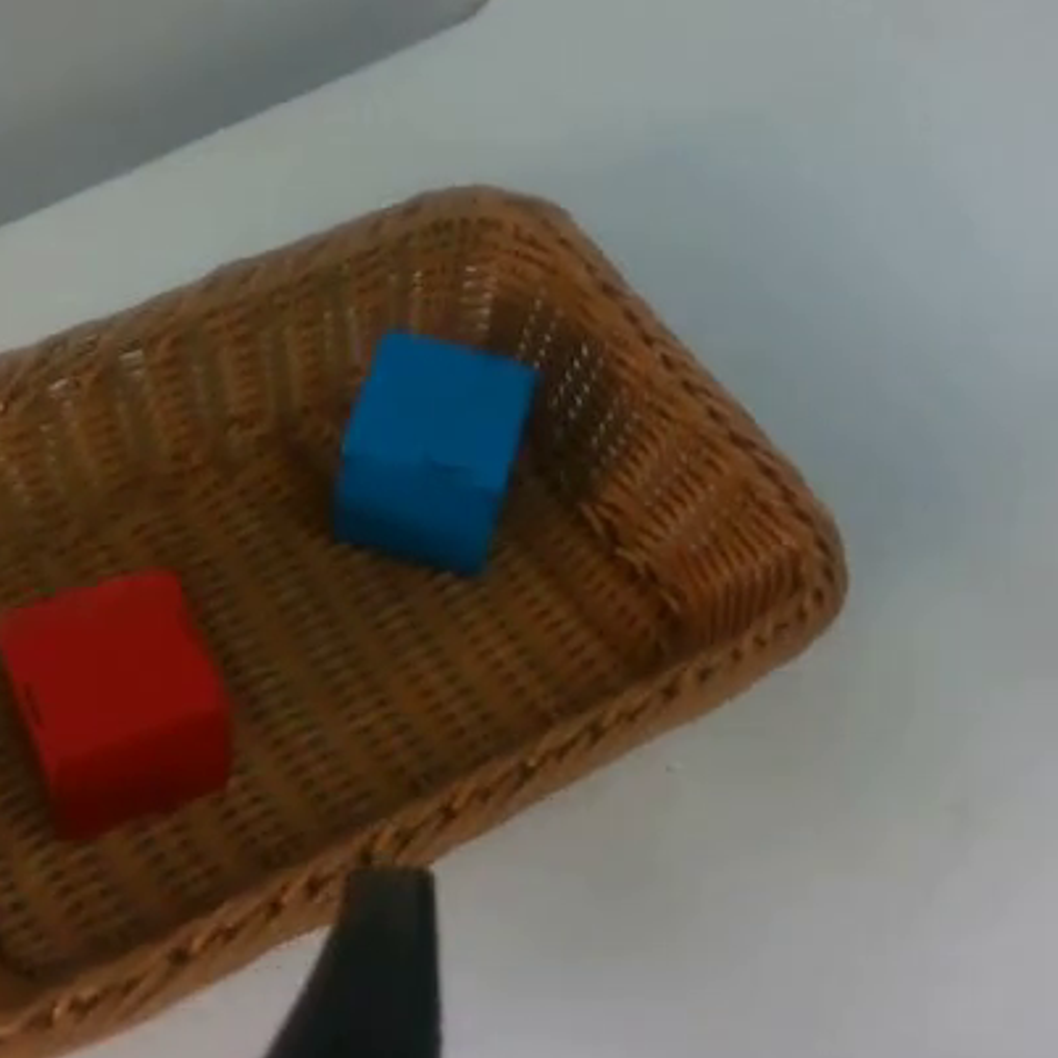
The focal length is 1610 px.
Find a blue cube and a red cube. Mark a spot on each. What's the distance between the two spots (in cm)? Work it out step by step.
Blue cube: at (440, 409), depth: about 47.9 cm
Red cube: at (119, 688), depth: about 42.0 cm
Difference in the image plane: about 11.6 cm
Depth difference = 47.9 - 42.0 = 5.9 cm
Distance = sqrt(difference in the image plane^2 + depth difference^2) = sqrt(11.6^2 + 5.9^2) = 13.0 cm
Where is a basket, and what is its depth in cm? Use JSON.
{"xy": [411, 701], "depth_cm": 48.5}
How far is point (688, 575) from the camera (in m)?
0.504
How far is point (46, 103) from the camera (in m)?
0.609
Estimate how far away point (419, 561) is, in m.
0.510
